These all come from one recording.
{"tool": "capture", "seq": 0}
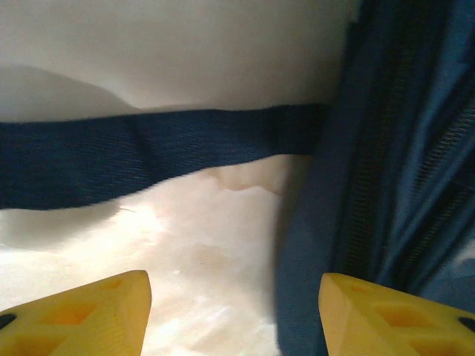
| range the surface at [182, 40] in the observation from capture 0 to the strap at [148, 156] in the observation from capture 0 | 39 mm |
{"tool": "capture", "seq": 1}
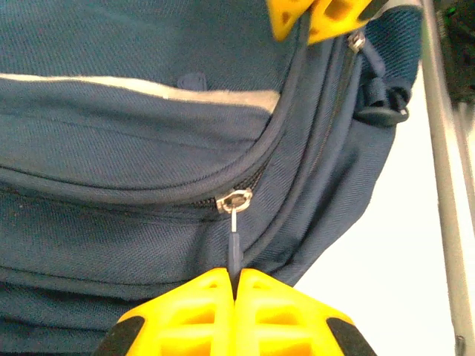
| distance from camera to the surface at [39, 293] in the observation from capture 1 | 124 mm |
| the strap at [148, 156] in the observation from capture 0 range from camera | 97 mm |
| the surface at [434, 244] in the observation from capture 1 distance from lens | 208 mm |
